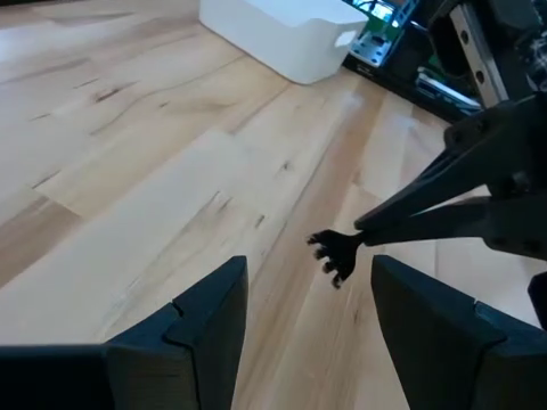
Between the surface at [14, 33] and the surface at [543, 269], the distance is 53.2 cm.
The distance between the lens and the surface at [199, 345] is 6.1 cm.
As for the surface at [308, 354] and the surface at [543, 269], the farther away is the surface at [543, 269].
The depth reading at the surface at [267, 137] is 34.5 cm.
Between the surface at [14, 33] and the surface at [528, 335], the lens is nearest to the surface at [528, 335].
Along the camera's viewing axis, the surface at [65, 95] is 28.6 cm out.
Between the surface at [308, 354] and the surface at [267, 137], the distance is 20.6 cm.
